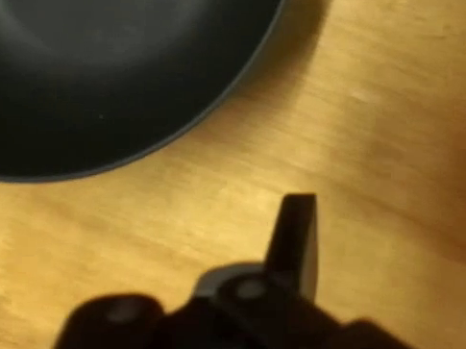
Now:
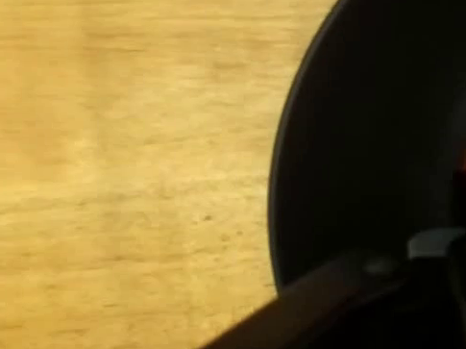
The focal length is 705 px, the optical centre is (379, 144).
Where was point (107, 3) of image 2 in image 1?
out of view
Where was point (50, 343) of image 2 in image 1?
out of view
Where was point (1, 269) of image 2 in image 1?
out of view
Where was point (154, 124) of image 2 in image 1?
out of view
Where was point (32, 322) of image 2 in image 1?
out of view
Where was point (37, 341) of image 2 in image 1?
out of view
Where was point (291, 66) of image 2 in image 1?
out of view
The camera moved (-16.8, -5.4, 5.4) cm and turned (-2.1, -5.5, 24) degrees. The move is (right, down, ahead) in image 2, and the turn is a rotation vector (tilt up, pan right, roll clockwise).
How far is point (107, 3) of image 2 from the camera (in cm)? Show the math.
Match in image 1: out of view, so can't triangulate
Estimated depth ≈ 23.7 cm
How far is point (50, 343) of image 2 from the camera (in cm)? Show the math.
Match in image 1: out of view, so can't triangulate
Estimated depth ≈ 25.3 cm
